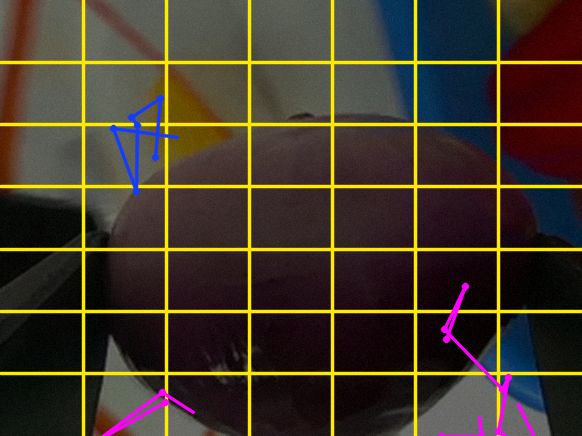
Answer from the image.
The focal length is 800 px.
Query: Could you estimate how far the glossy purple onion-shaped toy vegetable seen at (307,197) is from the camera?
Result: 11.6 cm
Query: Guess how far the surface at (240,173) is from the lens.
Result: 12.2 cm
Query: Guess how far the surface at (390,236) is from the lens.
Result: 11.3 cm
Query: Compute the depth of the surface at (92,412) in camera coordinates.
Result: 13.1 cm
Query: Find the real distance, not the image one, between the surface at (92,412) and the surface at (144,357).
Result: 1.6 cm
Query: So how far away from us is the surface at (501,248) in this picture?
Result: 12.3 cm
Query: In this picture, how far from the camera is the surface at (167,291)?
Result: 11.7 cm
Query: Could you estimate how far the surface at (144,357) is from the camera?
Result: 12.3 cm
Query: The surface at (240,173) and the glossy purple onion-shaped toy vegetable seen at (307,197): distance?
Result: 1.3 cm
